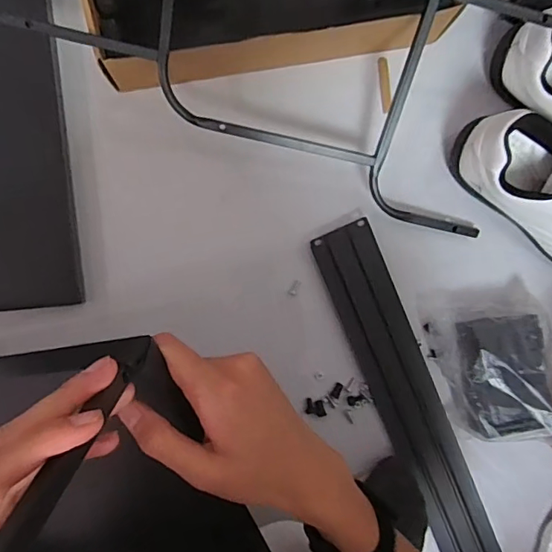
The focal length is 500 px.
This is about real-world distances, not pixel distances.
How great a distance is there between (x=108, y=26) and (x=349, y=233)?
1.033 feet

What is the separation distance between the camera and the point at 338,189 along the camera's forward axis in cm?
57.1

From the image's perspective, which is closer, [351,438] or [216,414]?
[216,414]

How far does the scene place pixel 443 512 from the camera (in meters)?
0.588

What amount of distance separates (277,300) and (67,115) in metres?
0.309

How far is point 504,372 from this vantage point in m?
0.542

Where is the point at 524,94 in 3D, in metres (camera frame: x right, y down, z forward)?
(0.260, -0.189, 0.546)

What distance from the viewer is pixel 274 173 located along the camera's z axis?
56.6 cm

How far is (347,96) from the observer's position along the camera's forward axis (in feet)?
1.920

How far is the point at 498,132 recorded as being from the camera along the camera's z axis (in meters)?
0.508

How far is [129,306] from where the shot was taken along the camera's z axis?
0.572 m

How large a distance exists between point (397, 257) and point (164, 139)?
29.0 centimetres

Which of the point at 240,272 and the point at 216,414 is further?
the point at 240,272

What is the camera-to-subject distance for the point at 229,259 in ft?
1.907

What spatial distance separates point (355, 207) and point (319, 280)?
0.091 meters

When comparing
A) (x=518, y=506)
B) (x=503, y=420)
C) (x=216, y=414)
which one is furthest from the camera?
(x=518, y=506)

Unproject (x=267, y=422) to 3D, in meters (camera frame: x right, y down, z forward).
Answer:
(-0.005, 0.087, 0.291)

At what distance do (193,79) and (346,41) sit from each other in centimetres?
17.4

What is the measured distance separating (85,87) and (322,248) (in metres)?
0.310

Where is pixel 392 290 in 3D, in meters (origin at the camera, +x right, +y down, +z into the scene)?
(0.131, 0.017, 0.570)

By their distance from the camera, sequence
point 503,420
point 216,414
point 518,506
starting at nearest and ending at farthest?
point 216,414 → point 503,420 → point 518,506

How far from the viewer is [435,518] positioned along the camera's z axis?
58.6 centimetres

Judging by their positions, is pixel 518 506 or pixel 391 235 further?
pixel 518 506
